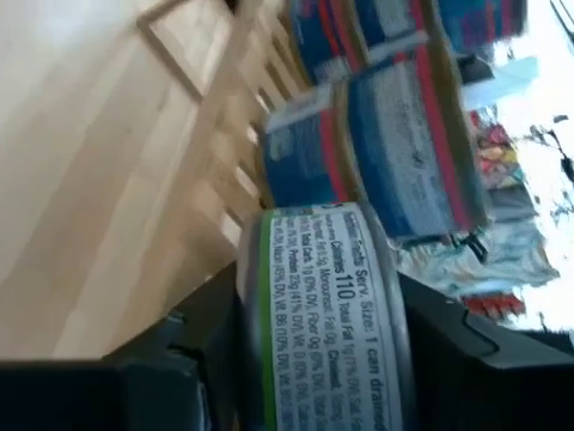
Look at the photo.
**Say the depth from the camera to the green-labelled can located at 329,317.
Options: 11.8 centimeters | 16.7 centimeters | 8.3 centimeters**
8.3 centimeters

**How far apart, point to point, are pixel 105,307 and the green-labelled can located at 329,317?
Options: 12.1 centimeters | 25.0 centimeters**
25.0 centimeters

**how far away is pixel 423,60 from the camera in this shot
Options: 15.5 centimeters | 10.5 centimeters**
15.5 centimeters

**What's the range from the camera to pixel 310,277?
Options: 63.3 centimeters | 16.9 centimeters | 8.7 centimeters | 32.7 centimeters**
8.7 centimeters

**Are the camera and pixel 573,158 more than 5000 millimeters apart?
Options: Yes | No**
No

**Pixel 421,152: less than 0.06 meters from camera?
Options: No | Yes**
No

